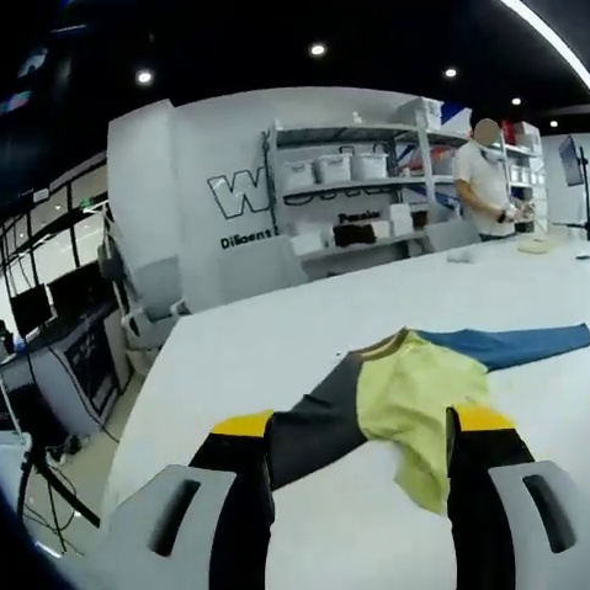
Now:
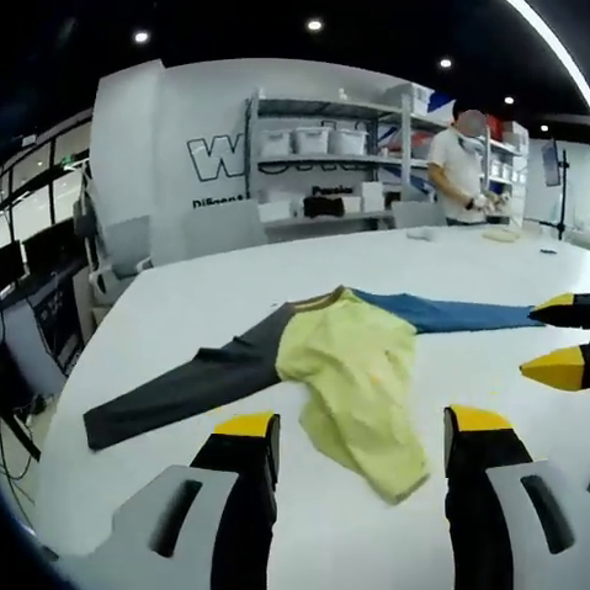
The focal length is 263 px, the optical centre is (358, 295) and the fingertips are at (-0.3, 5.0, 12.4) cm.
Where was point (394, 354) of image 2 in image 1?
[473, 398]
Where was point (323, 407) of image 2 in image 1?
[420, 465]
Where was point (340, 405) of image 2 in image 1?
[440, 463]
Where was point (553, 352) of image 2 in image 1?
out of view
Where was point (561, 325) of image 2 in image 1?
out of view
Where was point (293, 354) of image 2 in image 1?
[375, 411]
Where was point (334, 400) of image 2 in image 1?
[434, 459]
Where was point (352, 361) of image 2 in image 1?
[436, 412]
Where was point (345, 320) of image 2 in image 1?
[419, 368]
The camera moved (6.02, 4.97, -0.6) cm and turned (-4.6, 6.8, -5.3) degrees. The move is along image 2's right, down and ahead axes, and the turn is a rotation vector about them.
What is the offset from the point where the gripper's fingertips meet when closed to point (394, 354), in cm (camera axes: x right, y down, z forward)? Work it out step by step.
In image 1: (473, 398)
Lens distortion: too large to triangulate
Depth: about 36.3 cm
Right of the camera: about 5.1 cm
Down from the camera: about 8.3 cm
Offset = (right, down, depth) - fingertips = (5.1, 8.3, 36.3) - (-0.3, 5.0, 12.4) = (5.4, 3.3, 23.9) cm
Would closing now pinch that exact spot? no
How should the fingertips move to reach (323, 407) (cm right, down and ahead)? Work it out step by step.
In image 1: (420, 465)
Lens distortion: too large to triangulate
Depth: about 26.3 cm
Right of the camera: about -3.8 cm
Down from the camera: about 12.0 cm
Offset = (right, down, depth) - fingertips = (-3.8, 12.0, 26.3) - (-0.3, 5.0, 12.4) = (-3.5, 7.0, 13.9) cm
Would closing now pinch that exact spot? no
